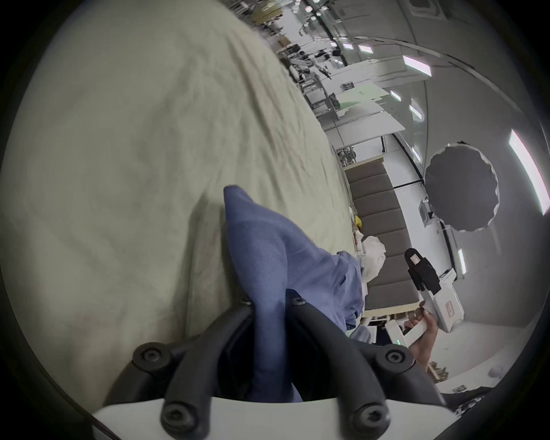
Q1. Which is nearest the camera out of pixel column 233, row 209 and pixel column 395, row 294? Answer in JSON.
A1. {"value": "pixel column 233, row 209"}

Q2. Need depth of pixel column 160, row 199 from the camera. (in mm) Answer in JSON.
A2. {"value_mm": 80}

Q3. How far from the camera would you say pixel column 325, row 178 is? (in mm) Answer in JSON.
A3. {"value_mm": 509}

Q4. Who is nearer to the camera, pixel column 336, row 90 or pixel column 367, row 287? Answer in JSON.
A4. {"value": "pixel column 367, row 287"}

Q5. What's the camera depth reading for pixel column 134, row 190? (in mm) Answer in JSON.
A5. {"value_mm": 66}

